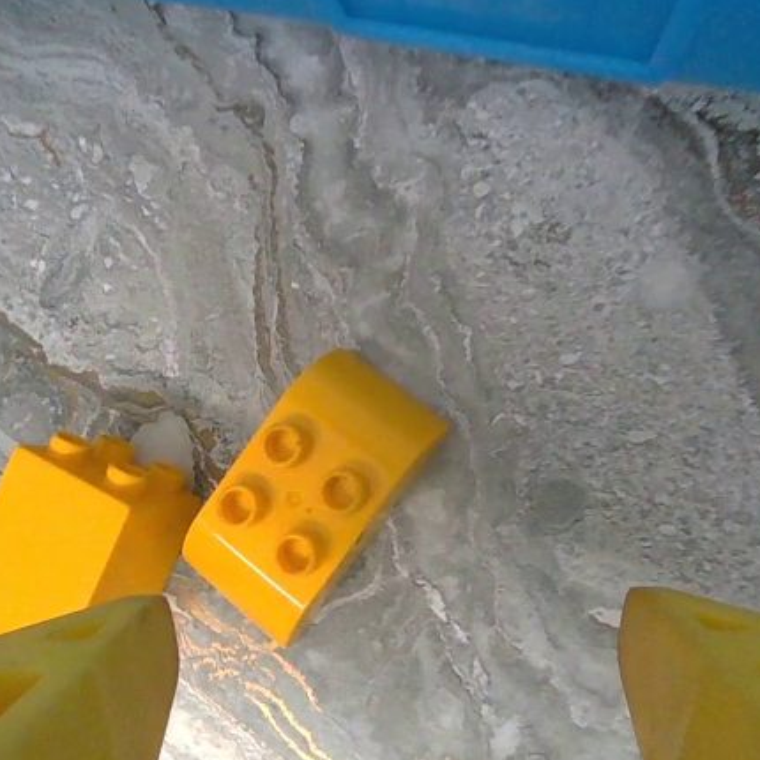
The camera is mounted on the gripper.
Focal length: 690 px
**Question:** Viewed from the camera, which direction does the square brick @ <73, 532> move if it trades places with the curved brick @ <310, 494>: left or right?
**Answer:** right

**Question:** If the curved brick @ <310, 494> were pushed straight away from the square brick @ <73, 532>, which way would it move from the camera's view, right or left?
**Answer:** right

